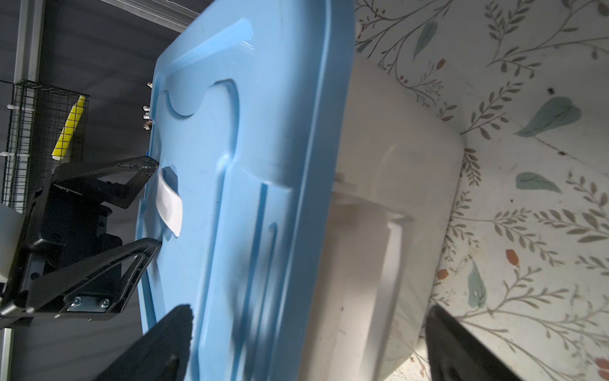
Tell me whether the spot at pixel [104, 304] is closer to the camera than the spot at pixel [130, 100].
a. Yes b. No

a. Yes

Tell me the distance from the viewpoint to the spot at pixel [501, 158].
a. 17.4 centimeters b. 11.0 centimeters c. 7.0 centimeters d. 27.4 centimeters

a. 17.4 centimeters

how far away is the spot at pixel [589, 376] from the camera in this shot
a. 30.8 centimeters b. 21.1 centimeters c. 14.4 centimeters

c. 14.4 centimeters

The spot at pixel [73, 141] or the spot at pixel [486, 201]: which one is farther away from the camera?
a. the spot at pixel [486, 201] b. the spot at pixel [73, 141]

b. the spot at pixel [73, 141]

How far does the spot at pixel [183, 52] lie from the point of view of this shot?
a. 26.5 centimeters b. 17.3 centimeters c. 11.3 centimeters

b. 17.3 centimeters

